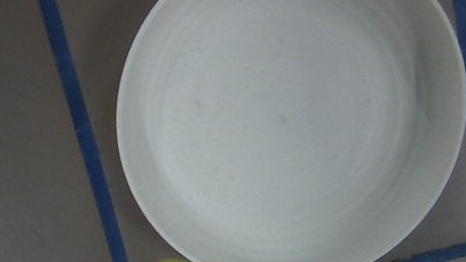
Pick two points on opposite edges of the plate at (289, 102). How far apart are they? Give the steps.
True size ≈ 19.9 cm
Edges: (127, 55), (457, 155)
Apparent size = sqrt((457 - 127)^2 + (155 - 55)^2) = 345 px
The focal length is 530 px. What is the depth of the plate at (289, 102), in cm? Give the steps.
Depth = focal length * true size / apparent size = 530 * 19.9 / 345 = 30.6 cm
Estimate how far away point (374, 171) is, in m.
0.330
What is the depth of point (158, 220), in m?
0.310
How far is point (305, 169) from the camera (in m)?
0.329
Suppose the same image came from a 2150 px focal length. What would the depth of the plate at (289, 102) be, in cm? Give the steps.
Depth = focal length * true size / apparent size = 2150 * 19.9 / 345 = 124.0 cm
